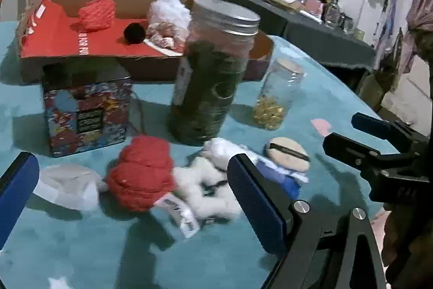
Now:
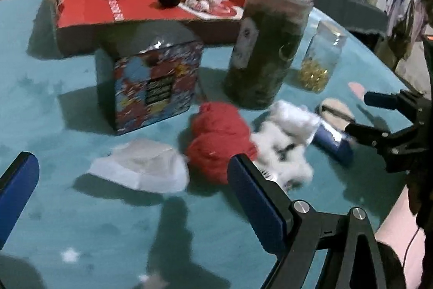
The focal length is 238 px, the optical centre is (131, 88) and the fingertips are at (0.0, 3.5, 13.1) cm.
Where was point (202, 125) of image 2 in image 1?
[124, 156]
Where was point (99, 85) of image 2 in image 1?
[42, 112]
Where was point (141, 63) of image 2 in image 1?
[68, 96]
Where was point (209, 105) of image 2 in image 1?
[140, 138]
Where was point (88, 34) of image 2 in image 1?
[41, 66]
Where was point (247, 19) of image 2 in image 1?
[184, 59]
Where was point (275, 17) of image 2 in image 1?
[210, 56]
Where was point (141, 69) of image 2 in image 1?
[70, 101]
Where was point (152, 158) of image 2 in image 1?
[70, 179]
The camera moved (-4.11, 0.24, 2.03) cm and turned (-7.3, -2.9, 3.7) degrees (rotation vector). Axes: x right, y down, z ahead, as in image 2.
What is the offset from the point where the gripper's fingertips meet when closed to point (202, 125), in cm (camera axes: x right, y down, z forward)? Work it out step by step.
In image 1: (124, 156)
Lens distortion: small
Without the rotation = (124, 156) rotated by (7.3, 2.9, -3.7) degrees = (139, 124)
Parallax in x = 139 - 202 = -63 px
Pixels from centre = 139 - 131 = 8 px
Depth = (focal length × move right - pixels from centre × move ahead) / parallax = (238 × (-4.11) - 8 × 2.03) / (-63) = (-978.18 - 16.24) / (-63) = -994.42 / (-63) = 15.8 cm
Right of the camera ≈ 4.9 cm
Down from the camera ≈ 2.6 cm
From the fingertips = (right, down, depth) - fingertips = (4.9, 2.6, 15.8) - (0.0, 3.5, 13.1) = (4.9, -0.9, 2.7) cm
Between the fingers? no
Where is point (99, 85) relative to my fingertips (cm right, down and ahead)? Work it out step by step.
In image 1: (42, 112)
Lens distortion: too large to triangulate
Estimated depth ≈ 17.8 cm
Right of the camera = (x - centre x) × depth / focal length = (99 - 131) × 17.8 / 238 = -2.4 cm
Down from the camera = (y - centre y) × depth / focal length = (85 - 88) × 17.8 / 238 = -0.2 cm
From the fingertips = (right, down, depth) - fingertips = (-2.4, -0.2, 17.8) - (0.0, 3.5, 13.1) = (-2.4, -3.7, 4.7) cm
Between the fingers? no
